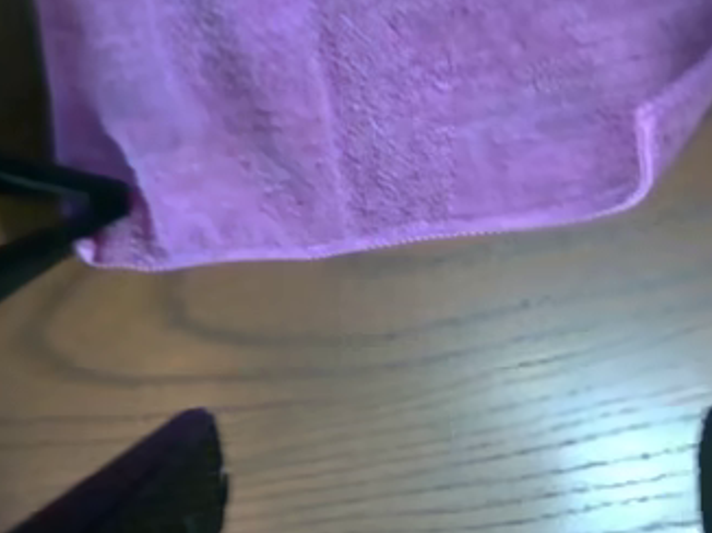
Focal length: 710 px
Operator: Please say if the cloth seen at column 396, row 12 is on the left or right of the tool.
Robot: left
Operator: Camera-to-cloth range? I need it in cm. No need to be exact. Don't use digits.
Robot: twenty-five centimetres
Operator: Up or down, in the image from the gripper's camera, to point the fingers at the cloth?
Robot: up
